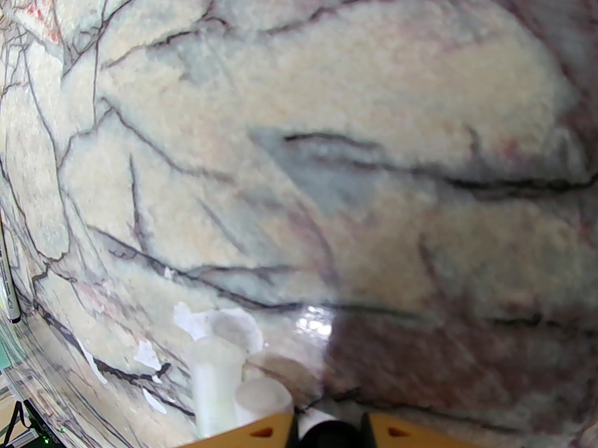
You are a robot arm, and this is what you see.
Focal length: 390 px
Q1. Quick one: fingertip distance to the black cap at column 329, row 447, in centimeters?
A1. approx. 1.4cm

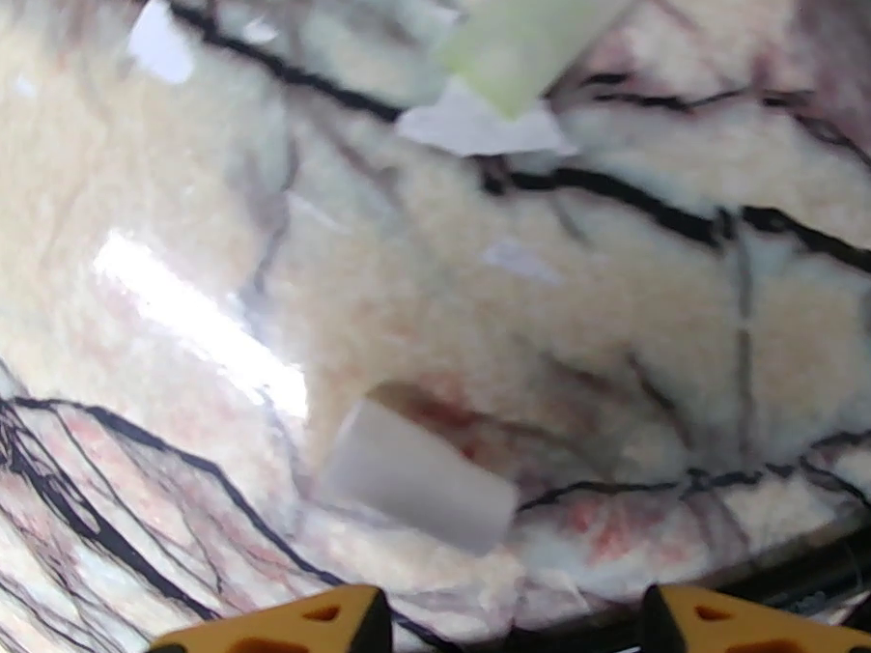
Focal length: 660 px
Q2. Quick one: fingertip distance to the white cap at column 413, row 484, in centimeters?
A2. approx. 2.8cm

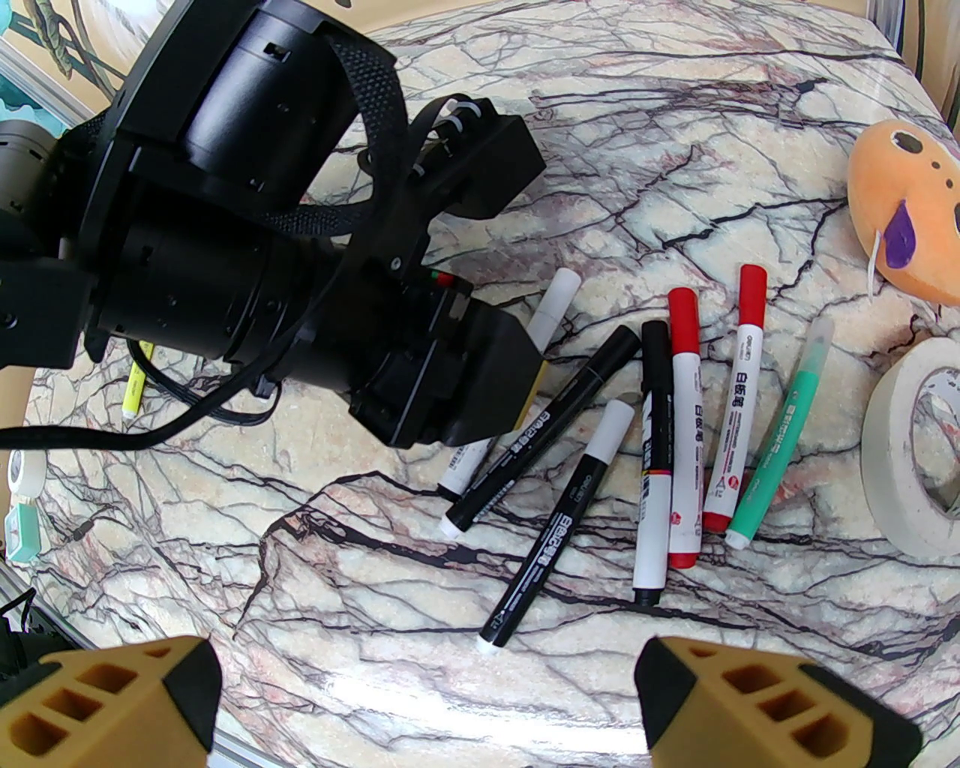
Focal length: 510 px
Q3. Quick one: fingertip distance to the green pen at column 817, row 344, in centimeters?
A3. approx. 24.7cm

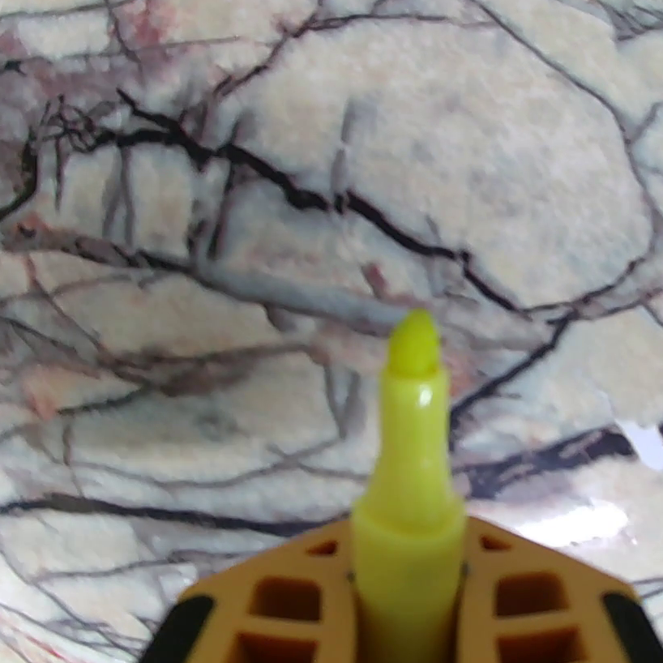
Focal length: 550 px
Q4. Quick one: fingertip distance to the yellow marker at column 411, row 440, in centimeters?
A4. approx. 4.4cm

